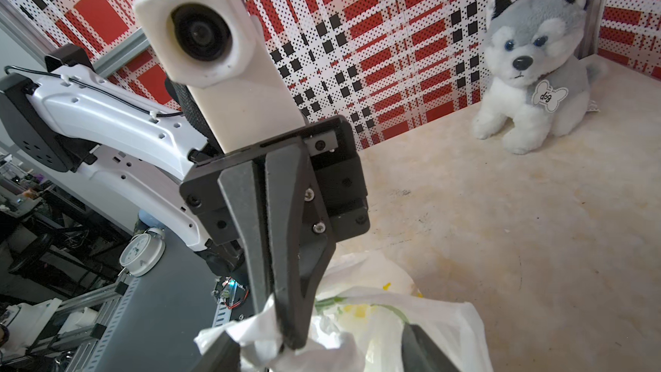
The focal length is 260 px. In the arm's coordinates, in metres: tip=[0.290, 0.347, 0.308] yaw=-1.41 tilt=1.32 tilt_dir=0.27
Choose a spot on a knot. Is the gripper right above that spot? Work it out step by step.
Knot: pixel (266, 351)
Where the gripper would land: (319, 349)
Offset right in the picture: about -0.012 m
Offset up in the picture: about -0.005 m
Picture right, in the arm's axes = (cos(yaw), sin(yaw)) = (cos(-1.41), sin(-1.41)) = (0.160, -0.987)
Picture up, in the arm's axes = (-sin(yaw), cos(yaw)) = (0.987, 0.160)
Move = offset right * picture right + offset up * picture up = -0.012 * (0.160, -0.987) + (-0.005) * (0.987, 0.160) = (-0.007, 0.011) m
Target = tip + move = (0.290, 0.347) + (-0.007, 0.011) = (0.283, 0.358) m
Length of the move = sqrt((-0.007)^2 + 0.011^2) = 0.013 m
Lined up (within 0.02 m)? 0.013 < 0.02, so yes
